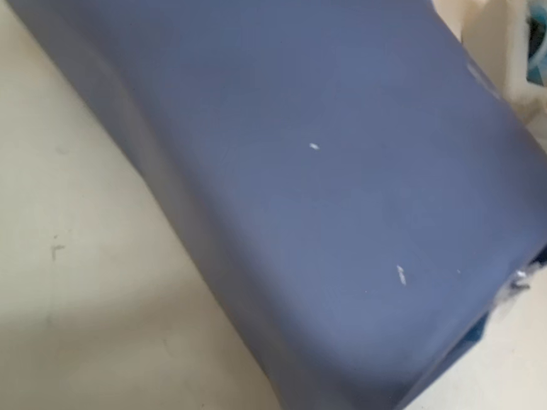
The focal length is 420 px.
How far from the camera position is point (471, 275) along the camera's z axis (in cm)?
12.5

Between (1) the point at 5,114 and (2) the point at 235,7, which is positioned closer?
(2) the point at 235,7

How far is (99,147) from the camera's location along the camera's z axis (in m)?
0.21

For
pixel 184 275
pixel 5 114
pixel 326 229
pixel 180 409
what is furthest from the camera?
pixel 5 114

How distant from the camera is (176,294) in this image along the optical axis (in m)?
0.19

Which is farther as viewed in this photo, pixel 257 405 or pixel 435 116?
pixel 257 405

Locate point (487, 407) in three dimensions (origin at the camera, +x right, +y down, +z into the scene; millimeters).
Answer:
(105, 94, 185)

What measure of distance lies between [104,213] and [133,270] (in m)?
0.03

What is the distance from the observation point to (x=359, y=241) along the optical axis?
0.412ft

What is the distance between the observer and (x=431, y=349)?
0.377 ft

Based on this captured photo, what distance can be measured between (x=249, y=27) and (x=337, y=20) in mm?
34

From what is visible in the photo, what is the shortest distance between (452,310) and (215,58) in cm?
10.6

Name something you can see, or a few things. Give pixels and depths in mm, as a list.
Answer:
- grey-white dispenser (522, 56): 249 mm
- paper (267, 141): 136 mm

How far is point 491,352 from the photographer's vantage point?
7.80 inches

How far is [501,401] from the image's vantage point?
18.7 cm

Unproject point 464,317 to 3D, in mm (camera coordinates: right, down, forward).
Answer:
(60, 33, 121)

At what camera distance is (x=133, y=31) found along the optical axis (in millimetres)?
148

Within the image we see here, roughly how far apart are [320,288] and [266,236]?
2.1cm
